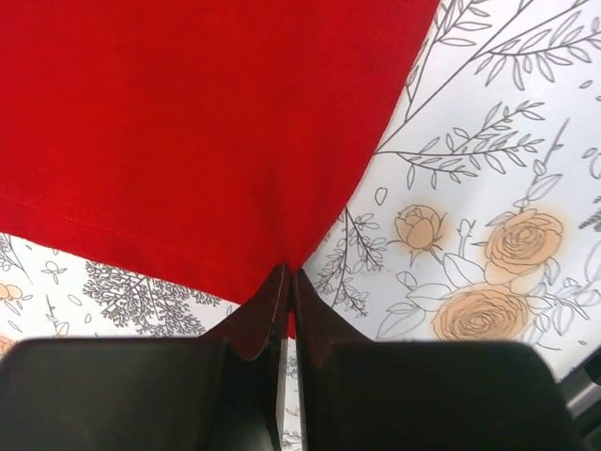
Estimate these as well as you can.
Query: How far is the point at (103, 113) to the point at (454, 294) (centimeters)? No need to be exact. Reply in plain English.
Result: Roughly 15 cm.
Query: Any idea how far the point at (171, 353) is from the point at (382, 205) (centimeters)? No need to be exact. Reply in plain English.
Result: That's roughly 11 cm.
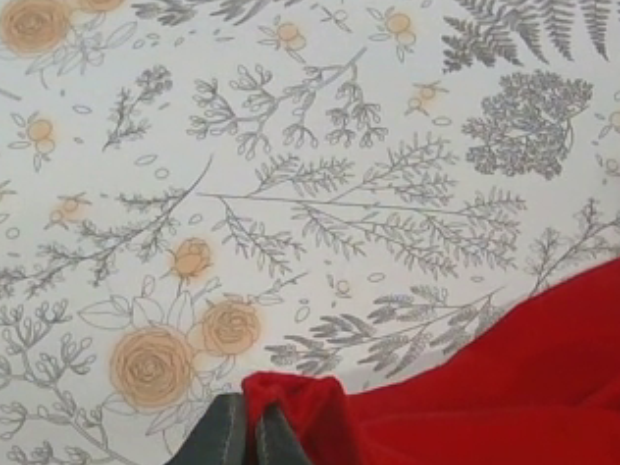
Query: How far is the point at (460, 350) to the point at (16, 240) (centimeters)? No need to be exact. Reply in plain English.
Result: Roughly 22 cm.
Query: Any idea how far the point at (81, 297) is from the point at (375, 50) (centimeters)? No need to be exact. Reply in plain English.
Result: That's roughly 20 cm.
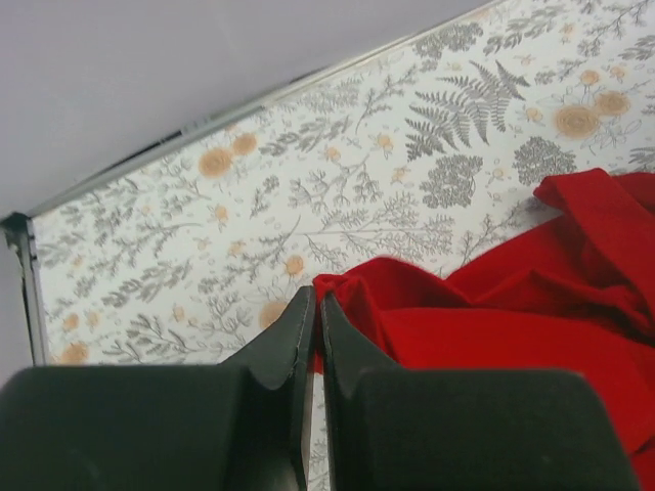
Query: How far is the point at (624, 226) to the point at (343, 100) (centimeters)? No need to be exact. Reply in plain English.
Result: Roughly 30 cm.
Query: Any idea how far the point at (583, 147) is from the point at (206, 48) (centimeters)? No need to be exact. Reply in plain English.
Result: That's roughly 40 cm.
